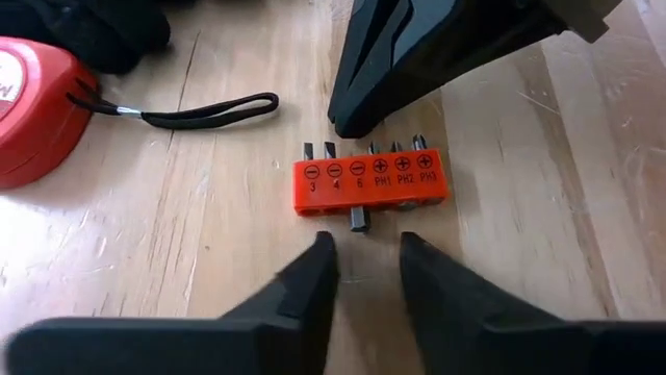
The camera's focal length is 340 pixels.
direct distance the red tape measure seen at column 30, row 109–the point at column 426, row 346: 14.9 cm
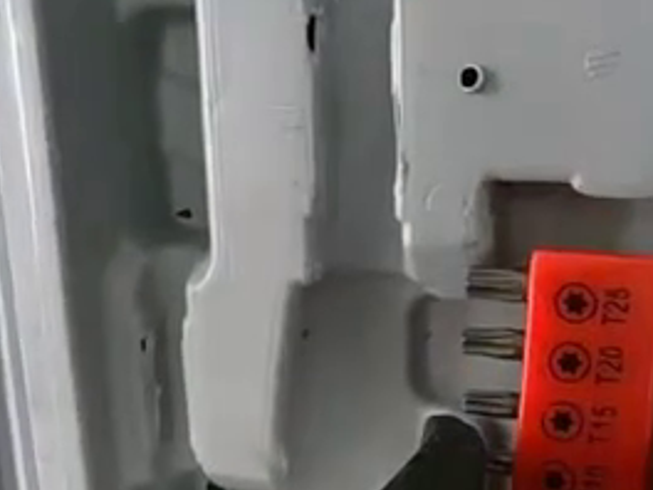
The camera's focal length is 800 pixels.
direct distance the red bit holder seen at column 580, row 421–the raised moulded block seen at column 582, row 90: 3.7 cm
